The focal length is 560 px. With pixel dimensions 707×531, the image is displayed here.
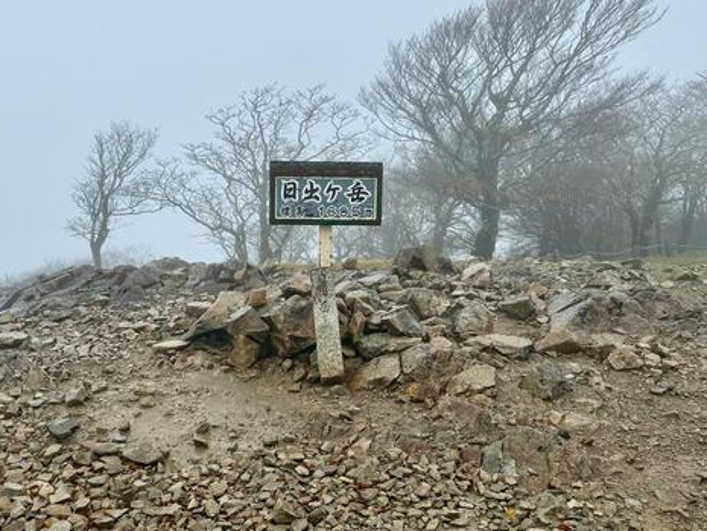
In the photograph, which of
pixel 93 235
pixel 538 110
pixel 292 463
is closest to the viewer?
pixel 292 463

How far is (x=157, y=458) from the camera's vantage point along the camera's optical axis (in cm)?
448

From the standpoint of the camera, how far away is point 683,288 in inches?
369

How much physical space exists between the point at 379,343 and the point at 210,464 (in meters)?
2.24

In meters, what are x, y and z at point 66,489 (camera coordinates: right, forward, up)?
(-2.26, 4.08, -1.76)

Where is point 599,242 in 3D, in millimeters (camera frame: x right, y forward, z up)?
(8265, 20103, 721)

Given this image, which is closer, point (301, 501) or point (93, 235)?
point (301, 501)

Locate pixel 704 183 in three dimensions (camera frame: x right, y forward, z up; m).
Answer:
(12.85, 22.46, 2.96)

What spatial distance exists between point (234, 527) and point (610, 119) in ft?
61.6

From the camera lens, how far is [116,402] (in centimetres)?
534

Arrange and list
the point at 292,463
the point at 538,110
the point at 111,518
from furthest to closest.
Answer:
1. the point at 538,110
2. the point at 292,463
3. the point at 111,518

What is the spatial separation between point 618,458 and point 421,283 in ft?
13.0

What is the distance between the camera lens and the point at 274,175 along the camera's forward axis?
5.48 meters

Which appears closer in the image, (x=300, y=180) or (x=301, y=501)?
(x=301, y=501)

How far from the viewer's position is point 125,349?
21.8 feet

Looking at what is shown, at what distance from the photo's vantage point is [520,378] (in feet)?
18.6

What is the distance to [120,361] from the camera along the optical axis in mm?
6306

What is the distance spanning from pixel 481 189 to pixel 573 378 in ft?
46.9

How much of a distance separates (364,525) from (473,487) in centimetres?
96

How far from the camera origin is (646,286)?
27.3ft

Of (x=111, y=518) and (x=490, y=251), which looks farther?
(x=490, y=251)

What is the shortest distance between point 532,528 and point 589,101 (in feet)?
59.9

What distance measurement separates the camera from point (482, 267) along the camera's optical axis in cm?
884
